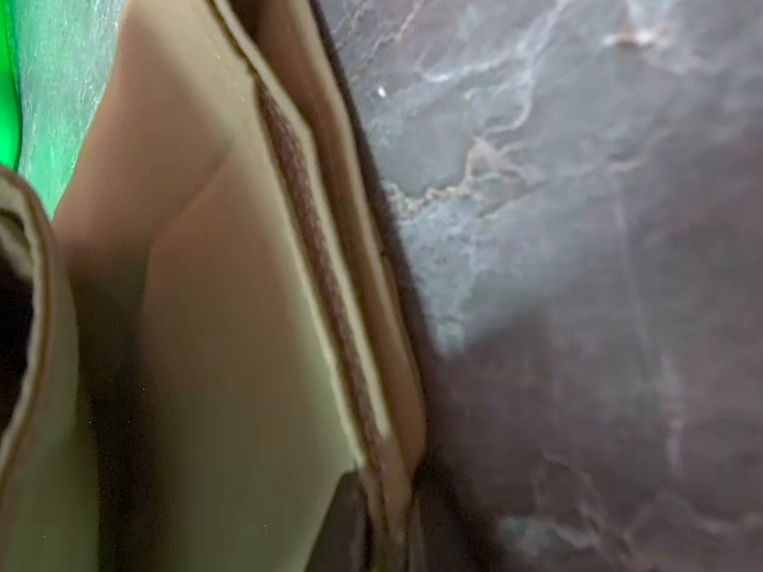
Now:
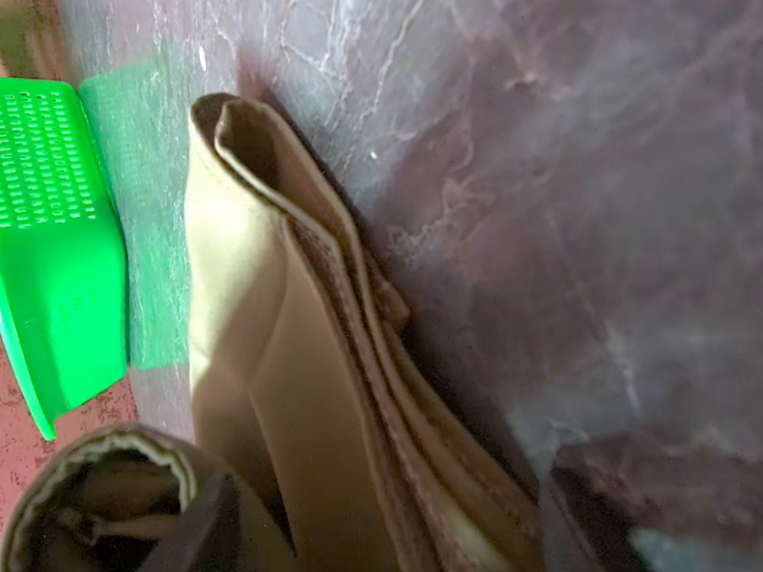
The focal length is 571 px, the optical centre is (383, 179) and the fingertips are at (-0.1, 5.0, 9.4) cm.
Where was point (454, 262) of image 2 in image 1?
[460, 241]
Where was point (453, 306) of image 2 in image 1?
[442, 291]
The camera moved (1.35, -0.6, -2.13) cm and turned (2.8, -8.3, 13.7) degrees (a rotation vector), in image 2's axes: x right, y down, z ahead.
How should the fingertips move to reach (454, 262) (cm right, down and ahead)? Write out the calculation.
In image 1: (460, 241)
Lens distortion: small
Without the rotation = (460, 241) rotated by (-2.8, 8.3, -13.7) degrees = (563, 241)
Disparity in x = 563 - 454 = 109 px
Pixels from centre = 563 - 383 = 180 px
Depth = (focal length * move right - pixels from centre * move ahead) / disparity = (571 * 1.35 - 180 * (-2.13)) / 109 = (770.85 - (-383.4)) / 109 = 1154.25 / 109 = 10.6 cm
Right of the camera = (x - centre x) * depth / focal length = (454 - 383) * 10.6 / 571 = 1.3 cm
Down from the camera = (y - centre y) * depth / focal length = (262 - 179) * 10.6 / 571 = 1.5 cm
Offset = (right, down, depth) - fingertips = (1.3, 1.5, 10.6) - (-0.1, 5.0, 9.4) = (1.4, -3.5, 1.2) cm
Between the fingers? no
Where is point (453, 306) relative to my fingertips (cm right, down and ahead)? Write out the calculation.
In image 1: (442, 291)
Lens distortion: small
Without the rotation = (442, 291) rotated by (-2.8, 8.3, -13.7) degrees = (557, 296)
Disparity in x = 557 - 453 = 104 px
Pixels from centre = 557 - 383 = 174 px
Depth = (focal length * move right - pixels from centre * move ahead) / disparity = (571 * 1.35 - 174 * (-2.13)) / 104 = (770.85 - (-370.62)) / 104 = 1141.47 / 104 = 11.0 cm
Right of the camera ≈ 1.3 cm
Down from the camera ≈ 2.3 cm
Offset = (right, down, depth) - fingertips = (1.3, 2.3, 11.0) - (-0.1, 5.0, 9.4) = (1.4, -2.7, 1.6) cm
Between the fingers? no
